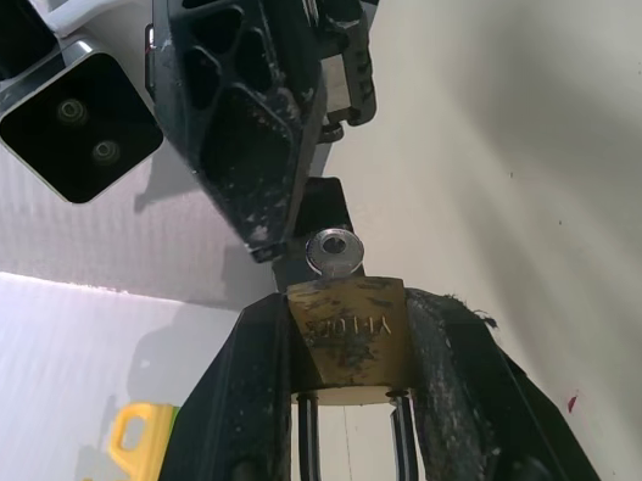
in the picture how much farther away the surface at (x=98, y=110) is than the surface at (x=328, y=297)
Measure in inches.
2.0

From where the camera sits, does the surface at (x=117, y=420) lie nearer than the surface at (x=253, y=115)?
No.

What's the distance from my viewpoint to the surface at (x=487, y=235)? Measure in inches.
9.8

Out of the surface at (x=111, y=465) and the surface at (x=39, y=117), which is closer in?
surface at (x=39, y=117)

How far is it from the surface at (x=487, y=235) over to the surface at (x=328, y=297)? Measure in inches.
7.1

